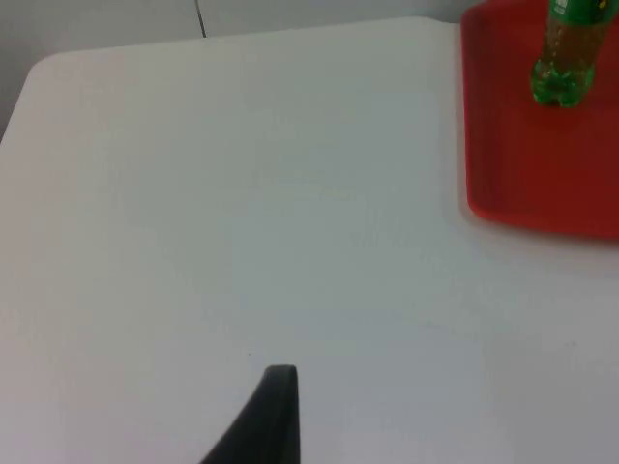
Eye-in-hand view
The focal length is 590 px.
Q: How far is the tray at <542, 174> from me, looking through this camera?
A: From the viewpoint of this photo, the tray at <542, 174> is 549 millimetres away.
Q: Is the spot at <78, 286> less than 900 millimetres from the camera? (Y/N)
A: Y.
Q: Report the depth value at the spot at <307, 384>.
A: The spot at <307, 384> sits 432 millimetres from the camera.
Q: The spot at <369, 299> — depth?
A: The camera sees the spot at <369, 299> at a depth of 475 millimetres.
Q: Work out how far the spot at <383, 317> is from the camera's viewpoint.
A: From where the picture was taken, the spot at <383, 317> is about 464 millimetres away.
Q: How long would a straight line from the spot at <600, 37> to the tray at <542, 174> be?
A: From the spot at <600, 37> to the tray at <542, 174> it is 137 millimetres.
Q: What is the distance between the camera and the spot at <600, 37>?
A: The camera sees the spot at <600, 37> at a depth of 549 millimetres.
